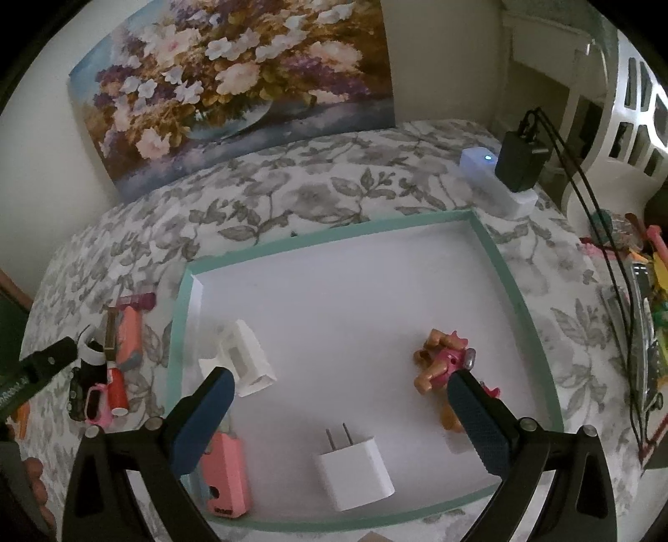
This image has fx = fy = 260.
> How much distance lies between the spot at pixel (306, 112) and the spot at pixel (497, 441), point to point?
Options: 27.6 in | 18.1 in
18.1 in
> what's the gap in depth from the spot at pixel (497, 292) to the spot at pixel (462, 133)
Options: 13.5 in | 6.1 in | 4.1 in | 9.1 in
6.1 in
> For the spot at pixel (497, 441) and the spot at pixel (306, 112), whose distance to the camera is larger?
Options: the spot at pixel (306, 112) | the spot at pixel (497, 441)
the spot at pixel (306, 112)
> Tell me how far it is between the spot at pixel (260, 155) and the spot at pixel (267, 130).
Options: 1.8 in | 2.8 in
1.8 in
